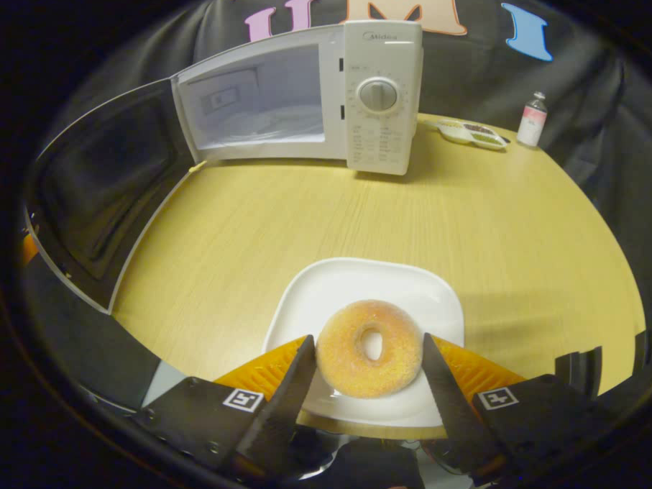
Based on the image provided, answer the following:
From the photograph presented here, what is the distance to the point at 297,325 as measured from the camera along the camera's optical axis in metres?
0.172

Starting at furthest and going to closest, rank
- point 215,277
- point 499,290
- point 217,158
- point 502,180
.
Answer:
point 217,158 > point 502,180 > point 215,277 > point 499,290

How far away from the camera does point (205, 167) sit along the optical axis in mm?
404

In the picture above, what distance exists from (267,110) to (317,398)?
0.428 metres

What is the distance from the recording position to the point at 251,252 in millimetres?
237

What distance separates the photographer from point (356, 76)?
0.186 metres

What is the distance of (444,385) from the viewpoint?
8.0cm

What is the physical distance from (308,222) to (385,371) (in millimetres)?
189

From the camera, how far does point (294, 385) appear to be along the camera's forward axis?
0.096 metres

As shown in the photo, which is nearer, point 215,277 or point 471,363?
point 471,363

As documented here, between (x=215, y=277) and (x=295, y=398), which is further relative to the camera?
(x=215, y=277)

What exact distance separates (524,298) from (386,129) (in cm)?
25.7

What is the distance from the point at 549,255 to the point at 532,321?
11.0 cm

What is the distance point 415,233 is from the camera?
8.93 inches

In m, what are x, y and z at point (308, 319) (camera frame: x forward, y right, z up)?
(0.175, -0.015, -0.067)

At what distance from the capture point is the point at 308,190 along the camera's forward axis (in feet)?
0.982

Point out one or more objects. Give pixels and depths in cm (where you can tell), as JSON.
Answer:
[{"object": "microwave", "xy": [379, 96], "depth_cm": 19.5}, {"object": "small bottle", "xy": [532, 121], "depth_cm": 31.1}, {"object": "sugared doughnut", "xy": [368, 349], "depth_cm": 13.7}, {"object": "door", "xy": [102, 182]}, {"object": "white plate", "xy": [368, 282], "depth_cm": 18.9}, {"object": "shallow dish", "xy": [472, 133], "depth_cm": 39.6}]

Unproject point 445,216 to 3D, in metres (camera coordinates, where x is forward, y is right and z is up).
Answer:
(0.239, 0.136, 0.037)
